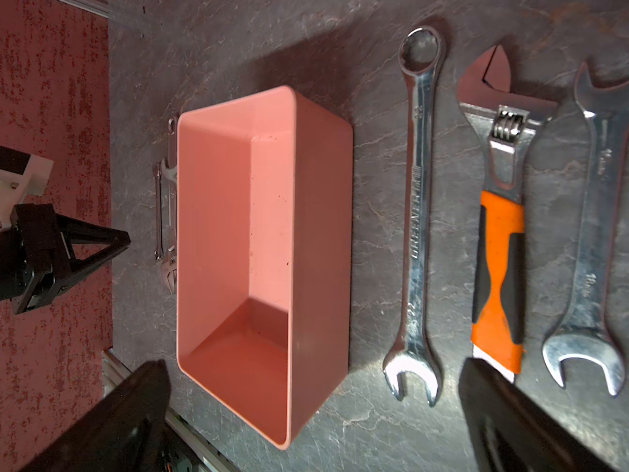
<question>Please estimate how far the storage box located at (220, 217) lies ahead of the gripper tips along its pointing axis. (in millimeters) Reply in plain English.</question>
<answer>Only counting the approach direction, the storage box located at (220, 217) is forward of the fingertip plane by 228 mm.</answer>
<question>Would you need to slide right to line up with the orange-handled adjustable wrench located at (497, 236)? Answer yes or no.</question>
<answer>Yes.</answer>
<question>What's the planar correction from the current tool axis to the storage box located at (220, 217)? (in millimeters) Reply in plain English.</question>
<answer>In the end effector's frame, pointing the fingers straight at the storage box located at (220, 217) calls for a shift of 97 mm left and 75 mm down.</answer>
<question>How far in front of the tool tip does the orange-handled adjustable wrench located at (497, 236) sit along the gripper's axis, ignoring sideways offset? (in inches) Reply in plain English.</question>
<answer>The remaining forward travel before the fingers are even with the orange-handled adjustable wrench located at (497, 236) is 4.1 in.</answer>
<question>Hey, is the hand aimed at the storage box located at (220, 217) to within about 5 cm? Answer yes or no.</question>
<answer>No.</answer>
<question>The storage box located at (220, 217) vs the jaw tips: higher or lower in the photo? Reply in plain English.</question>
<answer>In the photo, the storage box located at (220, 217) appears higher than the jaw tips.</answer>
